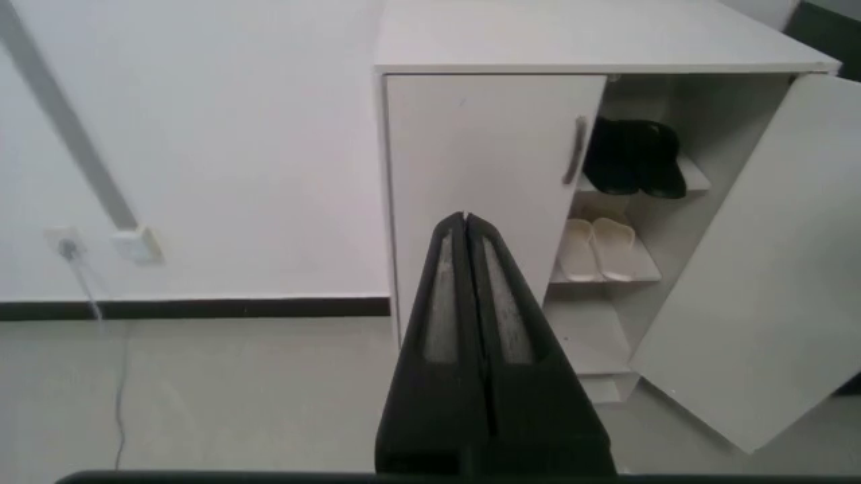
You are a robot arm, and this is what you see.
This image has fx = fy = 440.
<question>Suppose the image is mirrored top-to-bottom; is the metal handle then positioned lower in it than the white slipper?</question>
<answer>yes</answer>
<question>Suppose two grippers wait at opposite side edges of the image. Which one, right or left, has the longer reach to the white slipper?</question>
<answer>left</answer>
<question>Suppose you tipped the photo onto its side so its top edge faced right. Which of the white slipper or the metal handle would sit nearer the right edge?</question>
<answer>the metal handle</answer>
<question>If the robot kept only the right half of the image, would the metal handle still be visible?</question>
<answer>yes</answer>
